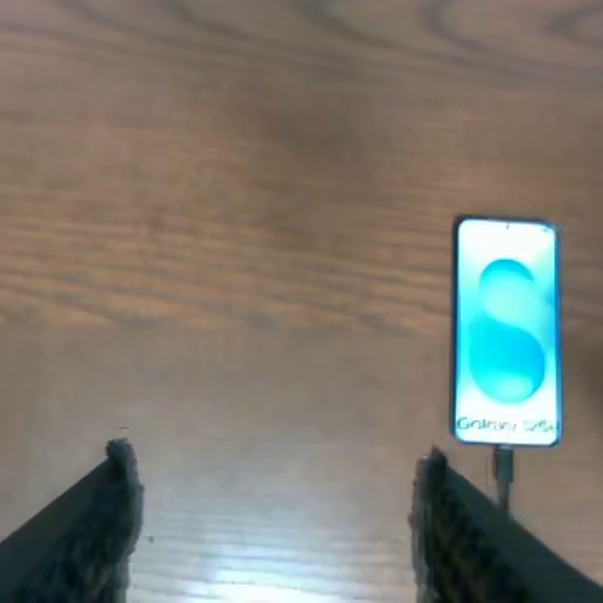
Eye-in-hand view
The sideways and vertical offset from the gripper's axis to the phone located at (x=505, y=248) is 0.162 m to the right and 0.064 m down.
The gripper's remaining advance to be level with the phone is 0.293 m.
